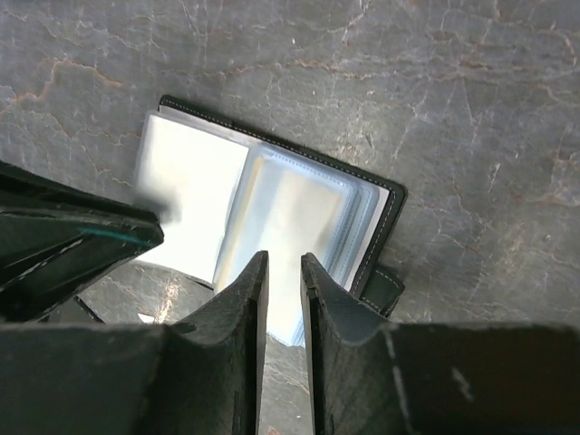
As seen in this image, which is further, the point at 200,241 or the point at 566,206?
the point at 200,241

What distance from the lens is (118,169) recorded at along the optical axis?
257 mm

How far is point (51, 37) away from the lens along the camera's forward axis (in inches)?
10.69

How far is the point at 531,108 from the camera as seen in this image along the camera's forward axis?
141mm

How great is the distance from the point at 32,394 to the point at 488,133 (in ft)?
0.551

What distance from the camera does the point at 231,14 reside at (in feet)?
0.647

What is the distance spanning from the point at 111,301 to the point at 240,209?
161mm

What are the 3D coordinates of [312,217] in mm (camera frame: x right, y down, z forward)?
(12, 0, 176)

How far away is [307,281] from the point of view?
11.3cm

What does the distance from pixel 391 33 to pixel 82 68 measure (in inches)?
8.86

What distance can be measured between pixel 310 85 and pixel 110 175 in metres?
0.168

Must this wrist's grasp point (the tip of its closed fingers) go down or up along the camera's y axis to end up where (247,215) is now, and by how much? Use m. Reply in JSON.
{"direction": "up", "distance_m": 0.020}

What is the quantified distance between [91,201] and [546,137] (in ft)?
0.697

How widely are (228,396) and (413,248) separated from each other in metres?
0.133

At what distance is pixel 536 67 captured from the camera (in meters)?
0.139

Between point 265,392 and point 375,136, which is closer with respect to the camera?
point 375,136

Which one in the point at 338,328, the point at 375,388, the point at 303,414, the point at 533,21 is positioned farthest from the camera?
the point at 303,414

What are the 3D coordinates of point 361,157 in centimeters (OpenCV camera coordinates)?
(3.6, -3.0, 17.5)

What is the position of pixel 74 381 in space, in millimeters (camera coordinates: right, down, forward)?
(-19, 14, 31)

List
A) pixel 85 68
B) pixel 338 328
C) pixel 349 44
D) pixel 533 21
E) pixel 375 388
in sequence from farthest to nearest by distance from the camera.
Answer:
pixel 85 68
pixel 349 44
pixel 533 21
pixel 338 328
pixel 375 388

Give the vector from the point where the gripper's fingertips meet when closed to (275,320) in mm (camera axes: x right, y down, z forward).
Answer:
(-5, 38, 44)

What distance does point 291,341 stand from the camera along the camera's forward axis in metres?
0.191

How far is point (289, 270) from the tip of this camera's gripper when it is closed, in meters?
0.038

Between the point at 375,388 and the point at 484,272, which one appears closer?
the point at 375,388

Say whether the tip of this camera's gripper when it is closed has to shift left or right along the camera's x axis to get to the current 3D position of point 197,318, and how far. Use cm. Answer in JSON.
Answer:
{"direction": "left", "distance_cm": 1.9}

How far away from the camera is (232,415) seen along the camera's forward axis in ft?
0.224

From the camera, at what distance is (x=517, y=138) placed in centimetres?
14.5
